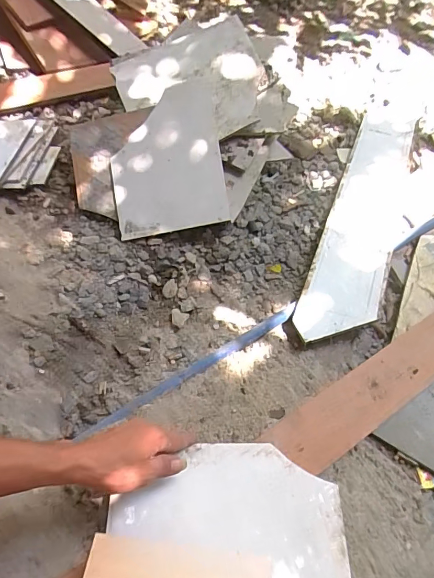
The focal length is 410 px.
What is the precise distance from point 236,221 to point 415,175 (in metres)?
0.455

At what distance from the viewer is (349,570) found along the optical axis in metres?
0.482

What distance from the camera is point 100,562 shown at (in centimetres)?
42.6

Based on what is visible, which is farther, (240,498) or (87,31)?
(87,31)

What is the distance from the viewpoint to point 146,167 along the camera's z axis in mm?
829

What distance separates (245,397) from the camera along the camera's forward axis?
632 millimetres

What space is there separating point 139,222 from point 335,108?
67.0 centimetres

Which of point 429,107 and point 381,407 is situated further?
point 429,107

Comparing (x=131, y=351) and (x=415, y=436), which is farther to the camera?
(x=131, y=351)

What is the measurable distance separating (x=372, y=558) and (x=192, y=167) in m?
0.708

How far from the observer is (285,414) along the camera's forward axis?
2.017ft

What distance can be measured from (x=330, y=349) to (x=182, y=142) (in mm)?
491

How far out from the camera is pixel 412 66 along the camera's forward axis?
1.241 meters

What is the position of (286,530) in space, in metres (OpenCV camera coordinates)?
(0.088, 0.306, 0.498)

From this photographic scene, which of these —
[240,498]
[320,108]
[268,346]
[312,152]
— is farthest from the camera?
[320,108]

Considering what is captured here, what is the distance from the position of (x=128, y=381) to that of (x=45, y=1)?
3.203 feet

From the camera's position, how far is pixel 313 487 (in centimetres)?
52.6

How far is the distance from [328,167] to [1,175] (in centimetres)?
71.1

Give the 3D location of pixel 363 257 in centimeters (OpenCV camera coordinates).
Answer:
(28.0, -5.9, 77.1)

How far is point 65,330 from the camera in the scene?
0.705 meters

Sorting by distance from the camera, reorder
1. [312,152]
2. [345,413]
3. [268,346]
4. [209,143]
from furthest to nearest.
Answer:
1. [312,152]
2. [209,143]
3. [268,346]
4. [345,413]

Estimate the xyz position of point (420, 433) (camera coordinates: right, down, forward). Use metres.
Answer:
(0.312, 0.222, 0.602)

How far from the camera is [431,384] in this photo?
0.637 m
